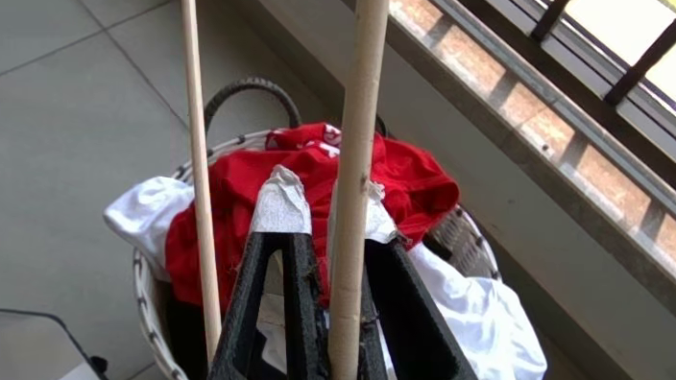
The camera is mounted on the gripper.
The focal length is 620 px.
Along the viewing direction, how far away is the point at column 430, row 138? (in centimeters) 97 cm
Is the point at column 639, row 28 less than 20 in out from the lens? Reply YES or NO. NO
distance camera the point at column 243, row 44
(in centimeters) 119 cm
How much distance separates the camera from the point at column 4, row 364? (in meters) 0.58 m
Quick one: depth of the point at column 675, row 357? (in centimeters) 82 cm
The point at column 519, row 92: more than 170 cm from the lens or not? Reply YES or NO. NO
